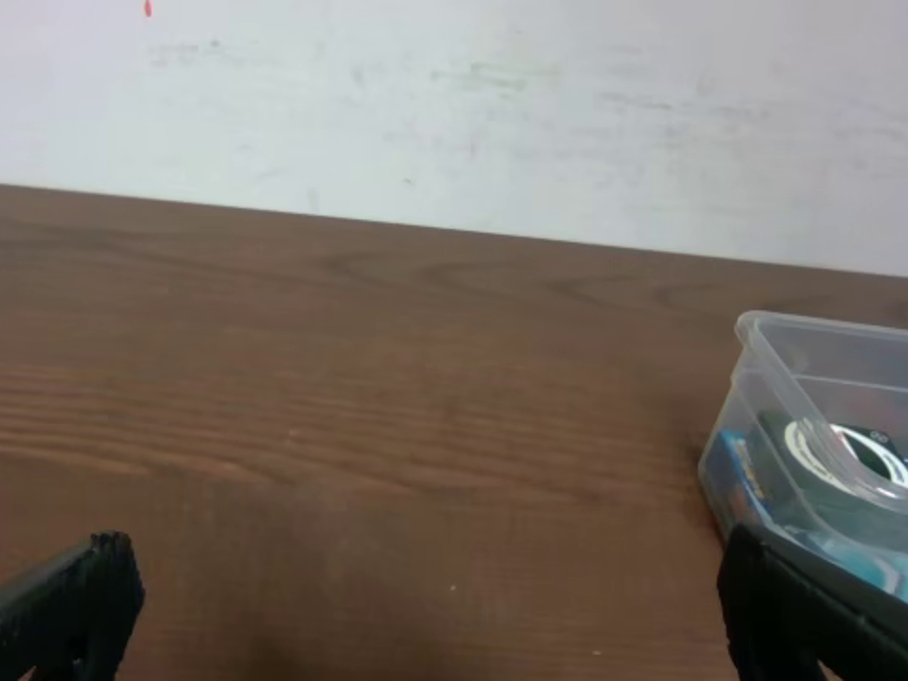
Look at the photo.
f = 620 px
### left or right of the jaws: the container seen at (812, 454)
Right, as far as I can tell.

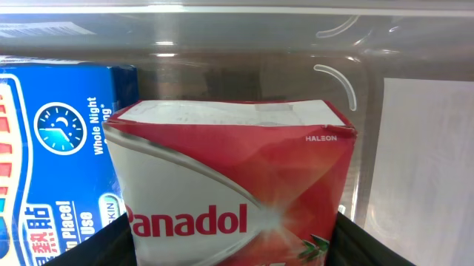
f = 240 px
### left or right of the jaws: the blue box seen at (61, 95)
Left, as far as I can tell.

